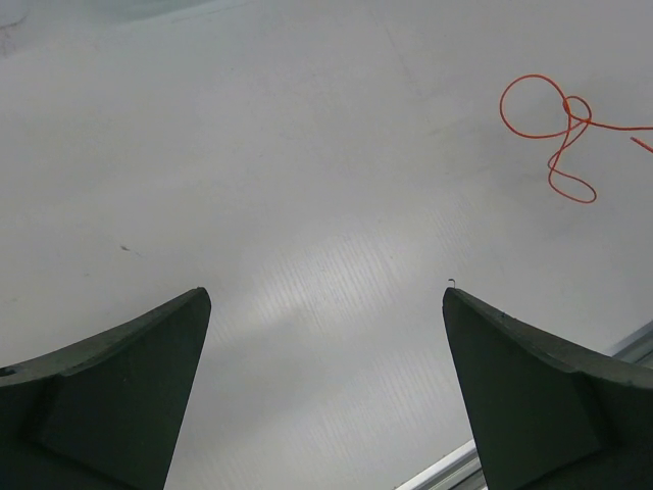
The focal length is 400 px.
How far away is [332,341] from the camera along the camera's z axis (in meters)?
0.340

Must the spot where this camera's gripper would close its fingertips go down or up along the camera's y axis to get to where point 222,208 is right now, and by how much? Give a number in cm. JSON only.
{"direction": "up", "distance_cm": 5.6}

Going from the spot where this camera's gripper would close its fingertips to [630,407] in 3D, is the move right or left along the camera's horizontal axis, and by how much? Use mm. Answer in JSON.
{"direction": "right", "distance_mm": 48}

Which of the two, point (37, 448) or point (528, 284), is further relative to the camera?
point (528, 284)

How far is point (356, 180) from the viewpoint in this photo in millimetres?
366

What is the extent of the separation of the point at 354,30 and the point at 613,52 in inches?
12.32

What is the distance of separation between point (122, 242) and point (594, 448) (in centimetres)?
32.8

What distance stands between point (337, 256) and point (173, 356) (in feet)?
0.796

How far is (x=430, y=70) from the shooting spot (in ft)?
1.301

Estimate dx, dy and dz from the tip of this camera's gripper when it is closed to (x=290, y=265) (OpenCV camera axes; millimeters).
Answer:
(-19, -8, 193)

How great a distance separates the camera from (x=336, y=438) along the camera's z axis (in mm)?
329

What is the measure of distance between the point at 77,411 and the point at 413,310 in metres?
0.313

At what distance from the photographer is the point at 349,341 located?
34.3 centimetres

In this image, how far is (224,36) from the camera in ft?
1.190

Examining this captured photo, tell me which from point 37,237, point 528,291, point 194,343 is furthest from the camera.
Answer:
point 528,291

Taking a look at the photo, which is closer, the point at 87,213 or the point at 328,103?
the point at 87,213

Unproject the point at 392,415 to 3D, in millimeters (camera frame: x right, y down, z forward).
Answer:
(67, 137, 340)

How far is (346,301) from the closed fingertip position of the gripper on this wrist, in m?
0.201

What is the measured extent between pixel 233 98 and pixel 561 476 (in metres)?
0.355

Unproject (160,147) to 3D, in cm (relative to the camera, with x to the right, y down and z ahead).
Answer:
(-12.9, -9.1, 33.8)

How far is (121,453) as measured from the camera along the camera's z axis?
0.090 m

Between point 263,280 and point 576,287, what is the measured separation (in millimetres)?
313

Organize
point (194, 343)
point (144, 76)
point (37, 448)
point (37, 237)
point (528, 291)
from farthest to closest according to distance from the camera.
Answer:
point (528, 291) > point (144, 76) > point (37, 237) > point (194, 343) > point (37, 448)

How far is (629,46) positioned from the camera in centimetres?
45.0

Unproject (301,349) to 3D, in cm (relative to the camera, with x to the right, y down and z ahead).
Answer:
(-1.1, 7.9, 33.4)

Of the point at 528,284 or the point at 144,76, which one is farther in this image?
the point at 528,284

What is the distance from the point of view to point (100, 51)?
34.0 centimetres
